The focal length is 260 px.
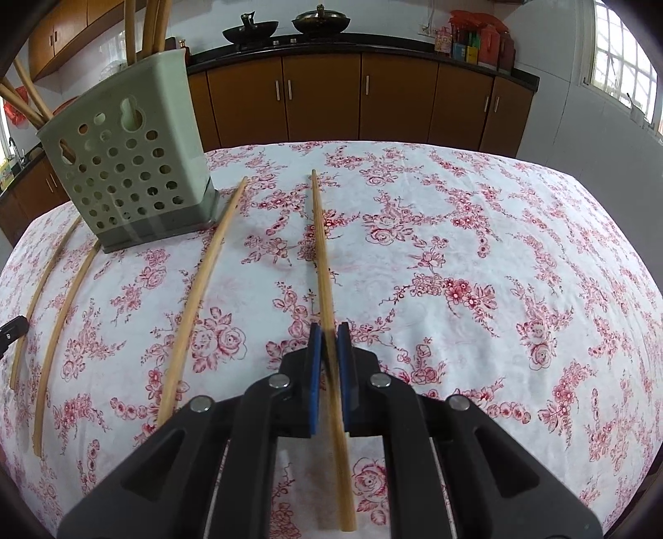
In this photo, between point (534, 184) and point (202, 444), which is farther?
point (534, 184)

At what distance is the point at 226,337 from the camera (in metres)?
0.129

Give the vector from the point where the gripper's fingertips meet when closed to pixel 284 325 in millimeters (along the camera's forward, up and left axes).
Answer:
(6, 7, 26)

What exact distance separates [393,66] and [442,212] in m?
1.222

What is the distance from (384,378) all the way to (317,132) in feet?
4.483

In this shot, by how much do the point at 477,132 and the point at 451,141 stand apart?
0.202 m

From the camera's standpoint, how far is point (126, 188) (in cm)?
14.0

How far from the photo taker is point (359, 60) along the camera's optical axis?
0.904 metres

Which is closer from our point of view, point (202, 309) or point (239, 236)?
point (202, 309)

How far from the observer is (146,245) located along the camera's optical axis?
0.177 meters

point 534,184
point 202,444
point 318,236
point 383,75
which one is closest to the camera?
point 202,444

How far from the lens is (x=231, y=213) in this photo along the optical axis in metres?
0.196

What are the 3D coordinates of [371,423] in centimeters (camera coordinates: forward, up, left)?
(6.6, -4.6, -1.3)

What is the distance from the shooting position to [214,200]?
0.673 ft

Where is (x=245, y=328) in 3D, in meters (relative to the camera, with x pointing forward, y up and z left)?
(0.133, -0.032, 0.047)

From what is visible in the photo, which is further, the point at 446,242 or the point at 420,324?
the point at 446,242

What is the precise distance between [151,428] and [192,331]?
0.064 metres

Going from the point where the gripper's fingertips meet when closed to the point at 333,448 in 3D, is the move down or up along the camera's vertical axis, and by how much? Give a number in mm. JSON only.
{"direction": "down", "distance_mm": 43}

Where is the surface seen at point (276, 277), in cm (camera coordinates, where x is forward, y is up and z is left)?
(15.6, -0.4, 3.4)

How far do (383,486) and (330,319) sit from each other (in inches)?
3.59

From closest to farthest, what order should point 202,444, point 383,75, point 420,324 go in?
point 202,444
point 420,324
point 383,75

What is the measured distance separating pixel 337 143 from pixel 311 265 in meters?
0.200

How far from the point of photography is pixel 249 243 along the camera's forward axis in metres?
0.176

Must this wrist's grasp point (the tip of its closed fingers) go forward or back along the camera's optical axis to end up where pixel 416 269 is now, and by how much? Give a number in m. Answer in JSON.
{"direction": "forward", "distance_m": 0.032}

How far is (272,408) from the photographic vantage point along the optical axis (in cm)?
6.7

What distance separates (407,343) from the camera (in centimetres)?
12.8

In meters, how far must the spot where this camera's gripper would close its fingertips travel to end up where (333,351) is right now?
0.009
